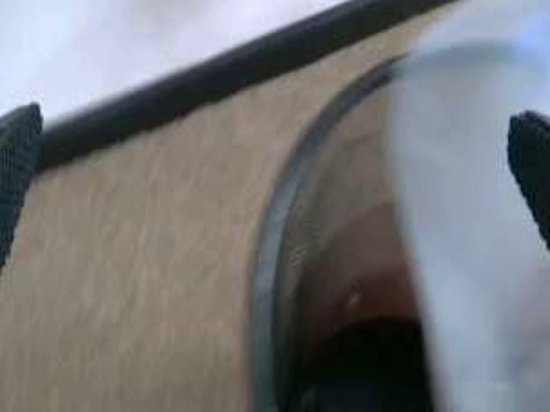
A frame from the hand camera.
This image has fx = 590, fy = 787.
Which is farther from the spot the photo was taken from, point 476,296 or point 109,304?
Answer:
point 109,304
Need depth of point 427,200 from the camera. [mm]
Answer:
306 mm
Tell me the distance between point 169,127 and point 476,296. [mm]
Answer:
366 mm
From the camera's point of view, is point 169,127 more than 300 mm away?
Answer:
yep
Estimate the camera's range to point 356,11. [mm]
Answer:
593 mm
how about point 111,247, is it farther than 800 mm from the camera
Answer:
nope
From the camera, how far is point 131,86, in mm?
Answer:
543 mm
